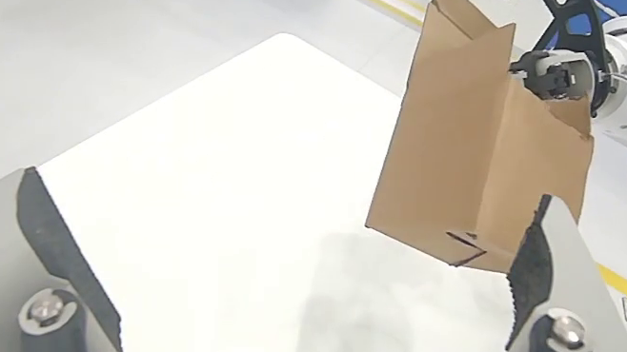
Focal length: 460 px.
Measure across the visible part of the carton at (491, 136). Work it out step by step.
True size ≈ 10.7 cm
Edge pixels: (399, 110), (589, 165)
Size in the image = √((589 − 399)² + (165 − 110)²) = 198 px
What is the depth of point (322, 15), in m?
2.578
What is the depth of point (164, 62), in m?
1.716
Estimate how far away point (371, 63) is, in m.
2.344
